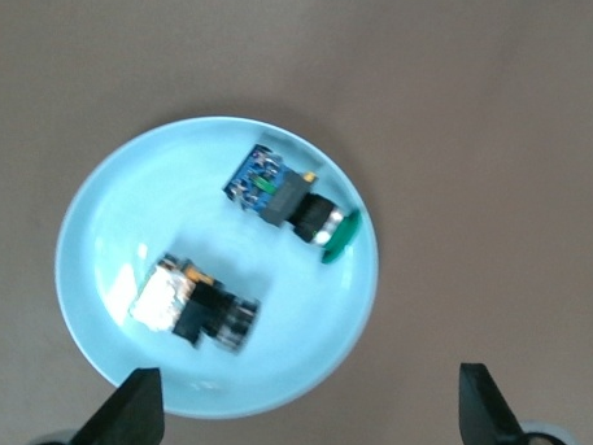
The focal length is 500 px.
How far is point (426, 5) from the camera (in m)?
0.315
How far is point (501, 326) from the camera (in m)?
0.356
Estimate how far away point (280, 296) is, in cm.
32.3
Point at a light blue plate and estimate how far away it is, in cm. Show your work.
Pixel: (152, 200)
Endpoints: (76, 196), (358, 337)
Size in pixels = √((358 - 76)² + (337 - 196)²) = 315 px
True size ≈ 18.5 cm
Depth = focal length × true size / size in pixels = 500 × 18.5 / 315 = 29.4 cm
